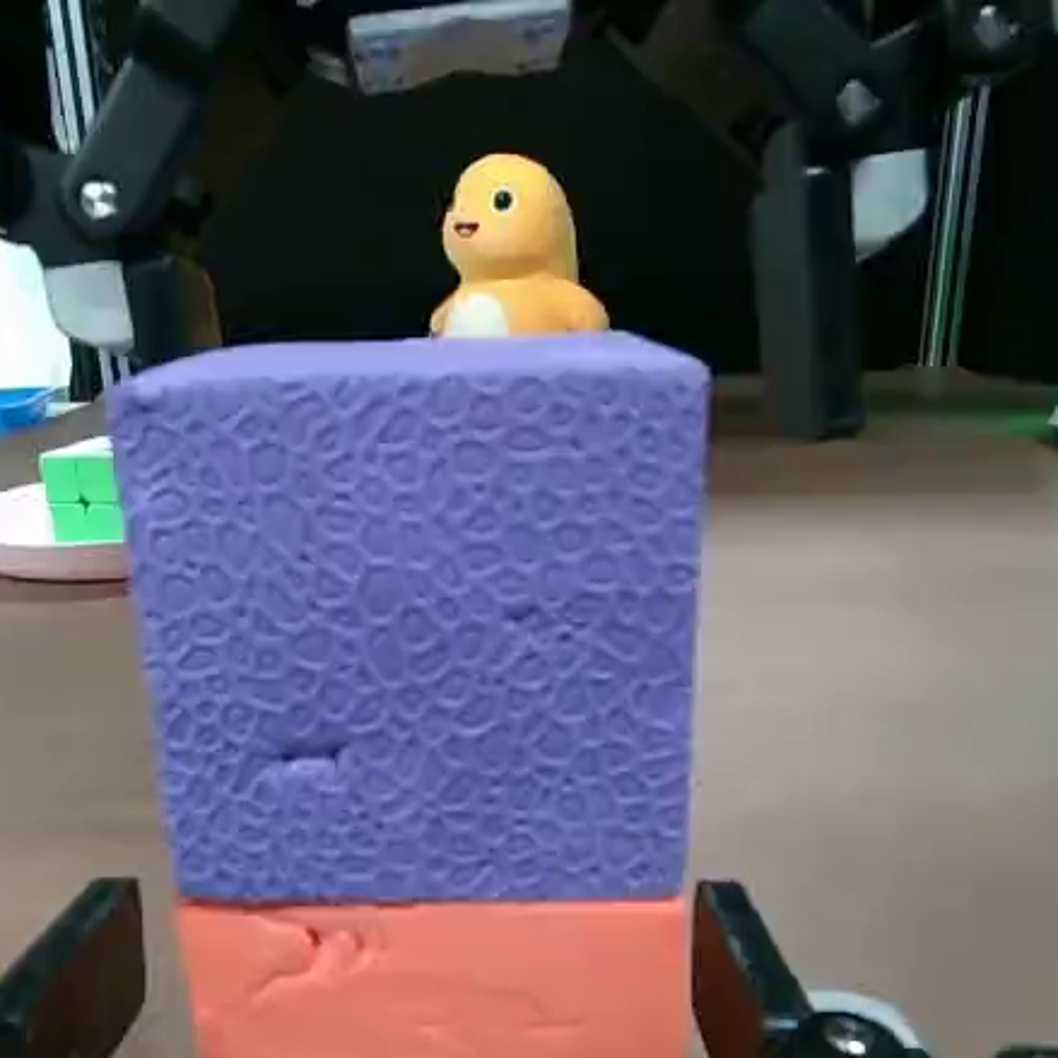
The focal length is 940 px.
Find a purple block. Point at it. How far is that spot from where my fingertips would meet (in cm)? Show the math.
Where the fingertips would meet: at (424, 895), depth ≈ 15.6 cm
Purple block: at (422, 618), depth ≈ 9.9 cm
Ahead = object depth - fingertip depth = 9.9 - 15.6 = -5.7 cm
Right of the fingertips ≈ 0.3 cm
Down from the fingertips ≈ -4.8 cm
Total distance = √(ahead² + right² + down²) = √((-5.7)² + 0.3² + (-4.8)²) = 7.5 cm
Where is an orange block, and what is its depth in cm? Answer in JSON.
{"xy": [435, 1025], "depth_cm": 11.2}
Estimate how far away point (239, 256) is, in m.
1.264
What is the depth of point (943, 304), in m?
1.293
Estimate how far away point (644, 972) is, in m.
0.109
